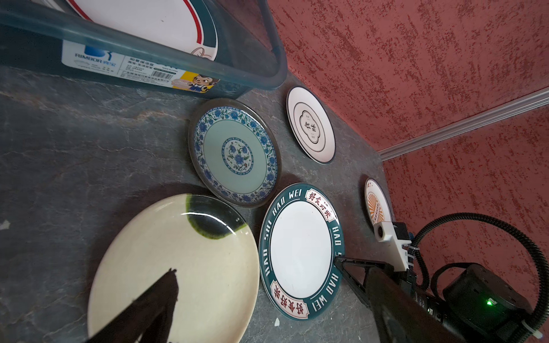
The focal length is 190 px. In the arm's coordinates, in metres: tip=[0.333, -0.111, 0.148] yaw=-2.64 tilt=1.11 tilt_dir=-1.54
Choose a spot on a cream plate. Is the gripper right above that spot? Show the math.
Cream plate: at (191, 235)
Where the gripper would land: (173, 278)
Gap right in the picture ≈ 0.010 m
Gap up in the picture ≈ 0.038 m
Picture right, in the arm's axes = (cos(yaw), sin(yaw)) = (cos(-2.64), sin(-2.64)) = (-0.877, -0.481)
Picture up, in the arm's axes = (-sin(yaw), cos(yaw)) = (0.481, -0.877)
Move = gap right × picture right + gap up × picture up = 0.010 × (-0.877, -0.481) + 0.038 × (0.481, -0.877) = (0.010, -0.038) m
Goal = tip + move = (0.333, -0.111) + (0.010, -0.038) = (0.343, -0.149) m
Distance to move = √(0.010² + (-0.038)²) = 0.039 m
Lined up (within 0.02 m)? 0.039 ≥ 0.02, so no
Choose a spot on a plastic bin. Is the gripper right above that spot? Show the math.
Plastic bin: at (48, 23)
Where the gripper would land: (173, 278)
Gap right in the picture ≈ -0.120 m
Gap up in the picture ≈ 0.123 m
Picture right, in the arm's axes = (cos(yaw), sin(yaw)) = (cos(-2.64), sin(-2.64)) = (-0.877, -0.481)
Picture up, in the arm's axes = (-sin(yaw), cos(yaw)) = (0.481, -0.877)
Move = gap right × picture right + gap up × picture up = -0.120 × (-0.877, -0.481) + 0.123 × (0.481, -0.877) = (0.164, -0.050) m
Goal = tip + move = (0.333, -0.111) + (0.164, -0.050) = (0.497, -0.161) m
Distance to move = √(0.164² + (-0.050)²) = 0.171 m
Lined up (within 0.02 m)? 0.171 ≥ 0.02, so no
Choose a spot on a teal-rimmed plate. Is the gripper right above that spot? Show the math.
Teal-rimmed plate: at (302, 242)
Where the gripper would land: (173, 278)
Gap right in the picture ≈ 0.191 m
Gap up in the picture ≈ 0.045 m
Picture right, in the arm's axes = (cos(yaw), sin(yaw)) = (cos(-2.64), sin(-2.64)) = (-0.877, -0.481)
Picture up, in the arm's axes = (-sin(yaw), cos(yaw)) = (0.481, -0.877)
Move = gap right × picture right + gap up × picture up = 0.191 × (-0.877, -0.481) + 0.045 × (0.481, -0.877) = (-0.146, -0.131) m
Goal = tip + move = (0.333, -0.111) + (-0.146, -0.131) = (0.187, -0.242) m
Distance to move = √((-0.146)² + (-0.131)²) = 0.196 m
Lined up (within 0.02 m)? 0.196 ≥ 0.02, so no
